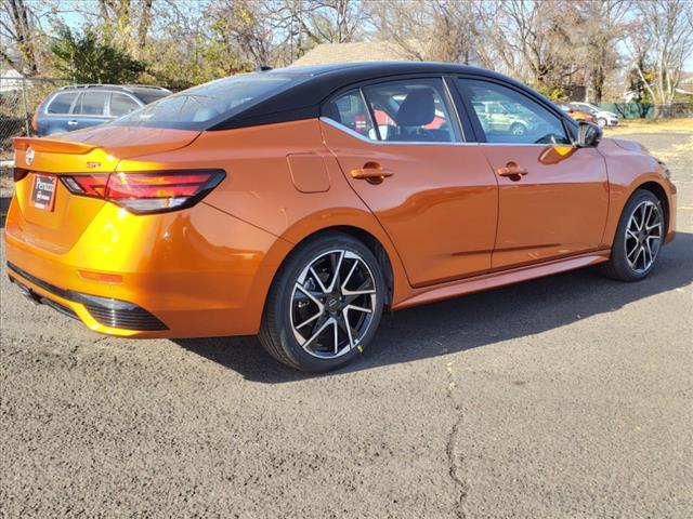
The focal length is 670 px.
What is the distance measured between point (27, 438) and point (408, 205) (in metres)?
2.19

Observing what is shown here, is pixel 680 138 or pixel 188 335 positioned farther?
pixel 680 138

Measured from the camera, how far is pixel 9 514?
7.77 feet

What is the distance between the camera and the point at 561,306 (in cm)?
482

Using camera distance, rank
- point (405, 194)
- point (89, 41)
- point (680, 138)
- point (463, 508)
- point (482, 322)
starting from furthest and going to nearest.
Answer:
1. point (680, 138)
2. point (89, 41)
3. point (482, 322)
4. point (405, 194)
5. point (463, 508)

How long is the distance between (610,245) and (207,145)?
3343mm

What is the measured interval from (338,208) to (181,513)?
166cm

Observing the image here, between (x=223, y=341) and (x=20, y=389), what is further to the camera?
(x=223, y=341)

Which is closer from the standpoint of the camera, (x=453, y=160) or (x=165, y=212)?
(x=165, y=212)

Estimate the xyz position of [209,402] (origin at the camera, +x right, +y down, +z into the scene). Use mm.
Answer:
(-663, 695, 3258)

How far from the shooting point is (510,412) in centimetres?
318

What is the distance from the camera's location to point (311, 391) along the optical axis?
3.40 meters

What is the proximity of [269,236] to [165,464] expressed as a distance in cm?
112

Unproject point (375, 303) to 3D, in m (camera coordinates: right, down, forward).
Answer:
(0.16, 0.24, 3.74)

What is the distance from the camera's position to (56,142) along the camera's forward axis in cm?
336

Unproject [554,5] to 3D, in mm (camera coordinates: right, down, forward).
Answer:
(13009, -15848, 42000)

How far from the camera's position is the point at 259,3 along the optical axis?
142 feet

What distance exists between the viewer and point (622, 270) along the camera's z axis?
5.29 meters

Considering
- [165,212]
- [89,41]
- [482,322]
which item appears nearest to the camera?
[165,212]

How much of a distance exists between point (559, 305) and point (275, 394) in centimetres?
243

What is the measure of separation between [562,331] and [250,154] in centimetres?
234

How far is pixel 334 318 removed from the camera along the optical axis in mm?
3602

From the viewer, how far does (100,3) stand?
2669cm
